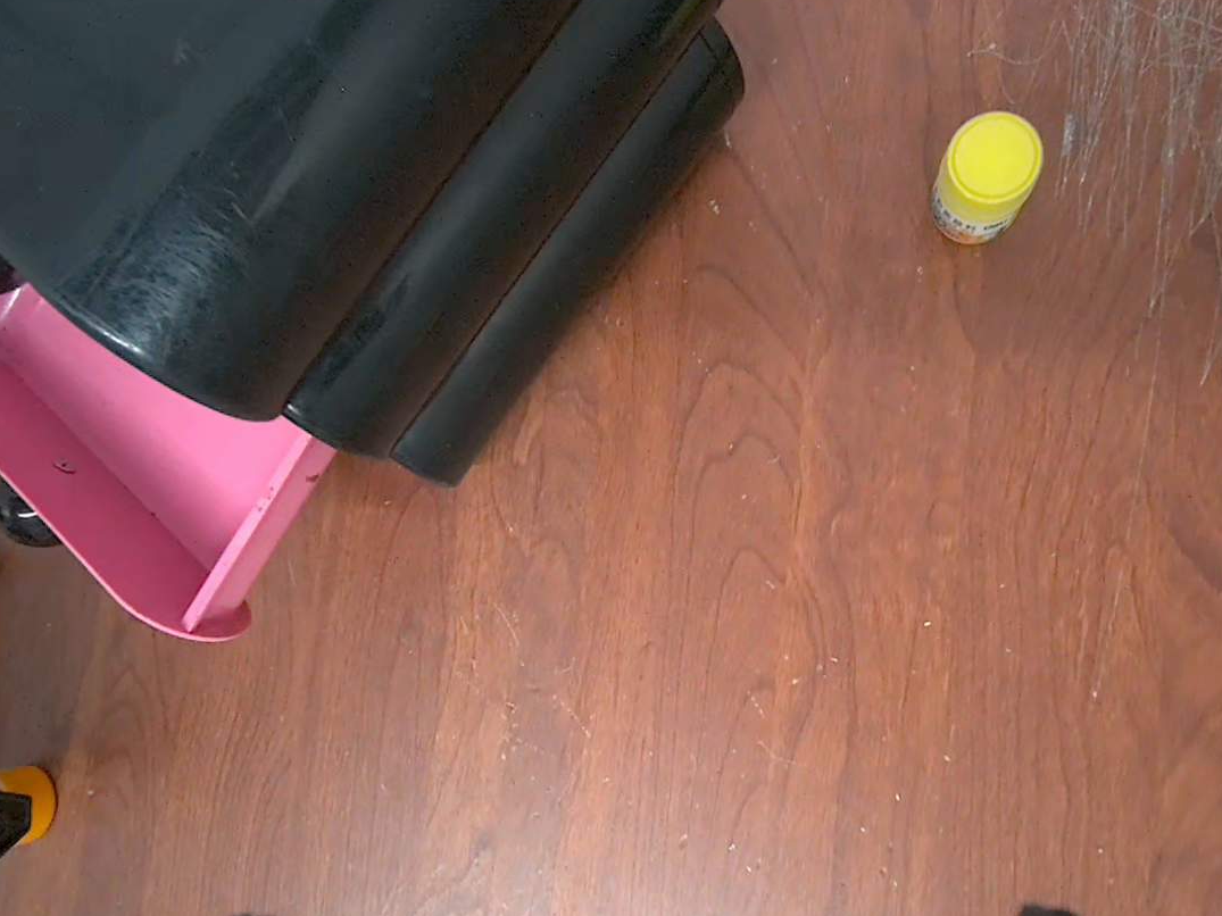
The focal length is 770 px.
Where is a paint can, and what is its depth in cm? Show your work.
Location: (995, 152)
Edges: (943, 157), (1025, 198)
Span in the image = sqrt((1025 - 943)^2 + (198 - 157)^2) = 92 px
True span ≈ 3.2 cm
Distance from the camera = focal length * true span / span in the image = 770 * 3.2 / 92 = 26.8 cm
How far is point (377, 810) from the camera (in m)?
0.333
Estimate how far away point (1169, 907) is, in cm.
27.5
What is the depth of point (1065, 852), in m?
0.283
